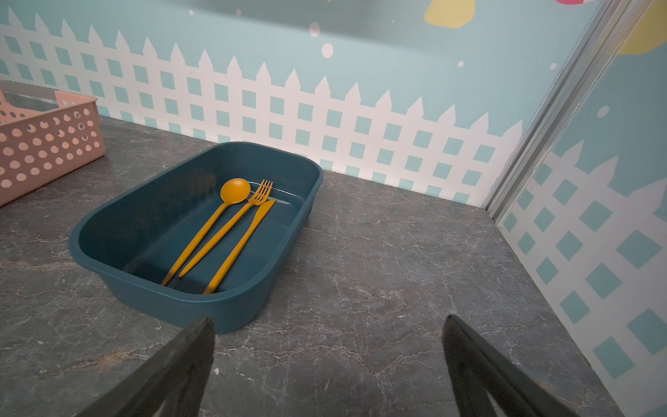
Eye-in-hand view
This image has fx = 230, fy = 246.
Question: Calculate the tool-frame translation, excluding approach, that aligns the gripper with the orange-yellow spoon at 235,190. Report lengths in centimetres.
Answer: Left by 12.9cm; down by 5.3cm.

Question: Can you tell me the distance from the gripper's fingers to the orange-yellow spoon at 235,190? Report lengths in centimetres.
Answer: 28.4cm.

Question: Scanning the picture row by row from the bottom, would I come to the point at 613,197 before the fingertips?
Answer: No.

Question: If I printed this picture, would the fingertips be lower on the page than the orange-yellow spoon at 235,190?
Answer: Yes.

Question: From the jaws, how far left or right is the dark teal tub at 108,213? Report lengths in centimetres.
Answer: Left by 19.1cm.

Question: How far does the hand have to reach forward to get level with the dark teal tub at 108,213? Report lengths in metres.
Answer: 0.119m.

